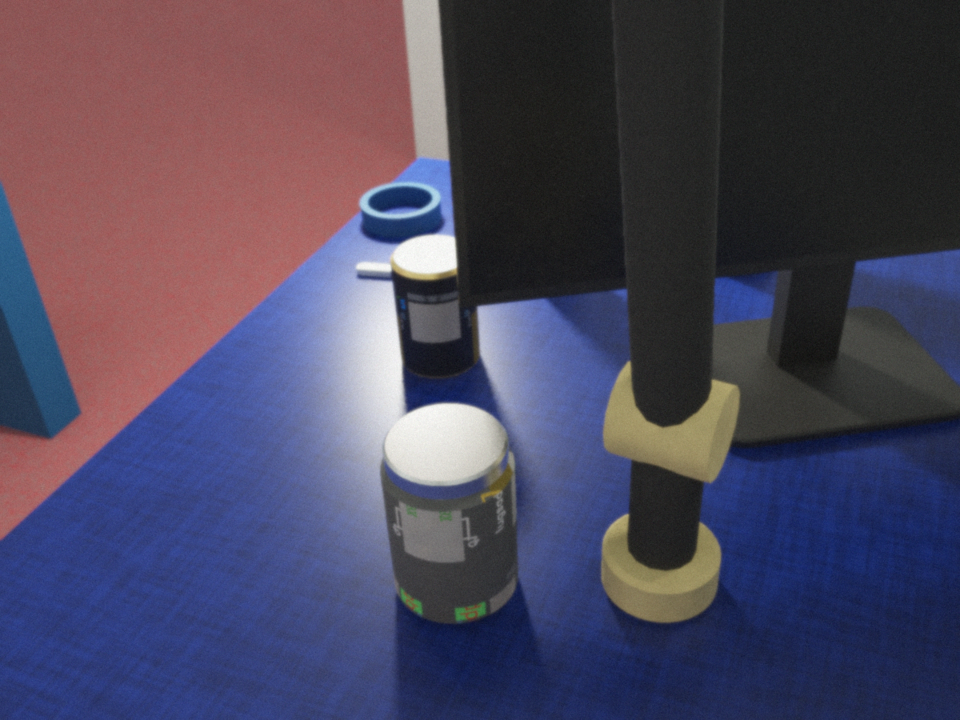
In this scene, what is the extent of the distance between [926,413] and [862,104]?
0.258 meters

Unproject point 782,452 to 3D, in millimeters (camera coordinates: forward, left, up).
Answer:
(793, -242, -74)

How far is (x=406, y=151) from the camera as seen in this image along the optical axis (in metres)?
2.961

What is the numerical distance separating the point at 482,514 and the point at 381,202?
2.126 ft

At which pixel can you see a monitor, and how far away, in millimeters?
(790, 190), 761 millimeters

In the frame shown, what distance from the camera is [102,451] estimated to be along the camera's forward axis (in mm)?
833

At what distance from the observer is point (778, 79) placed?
70.8 centimetres

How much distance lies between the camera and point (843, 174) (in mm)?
759

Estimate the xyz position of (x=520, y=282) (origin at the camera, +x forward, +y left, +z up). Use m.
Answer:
(0.771, -0.031, 0.060)

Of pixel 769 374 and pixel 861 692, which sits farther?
pixel 769 374

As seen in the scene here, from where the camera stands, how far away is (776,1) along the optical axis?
2.217ft

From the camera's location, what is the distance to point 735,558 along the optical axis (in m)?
0.702

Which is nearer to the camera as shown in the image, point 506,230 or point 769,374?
point 506,230

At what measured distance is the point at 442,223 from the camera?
1147mm

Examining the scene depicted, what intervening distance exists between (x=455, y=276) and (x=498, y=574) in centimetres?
28.5

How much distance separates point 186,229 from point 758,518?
7.089 ft

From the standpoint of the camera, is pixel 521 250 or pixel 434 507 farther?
pixel 521 250

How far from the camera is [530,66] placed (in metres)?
0.676

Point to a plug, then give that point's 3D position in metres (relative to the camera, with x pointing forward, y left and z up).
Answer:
(374, 270), at (1.048, 0.112, 0.095)
